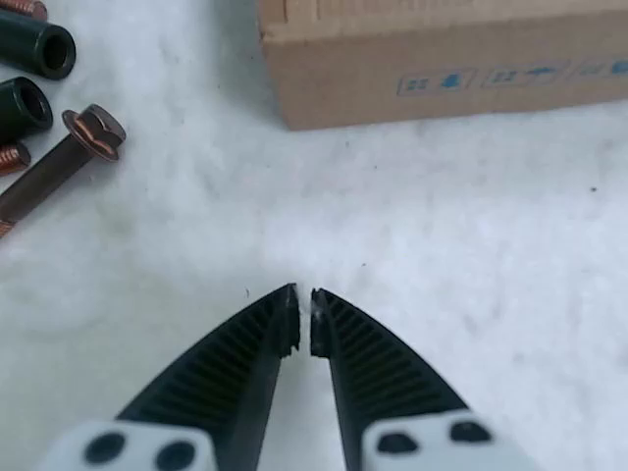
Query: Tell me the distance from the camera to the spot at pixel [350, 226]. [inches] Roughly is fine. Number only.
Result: 6
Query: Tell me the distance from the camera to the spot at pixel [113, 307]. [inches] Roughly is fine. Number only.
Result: 6
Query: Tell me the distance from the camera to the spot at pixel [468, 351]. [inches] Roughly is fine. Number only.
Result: 5
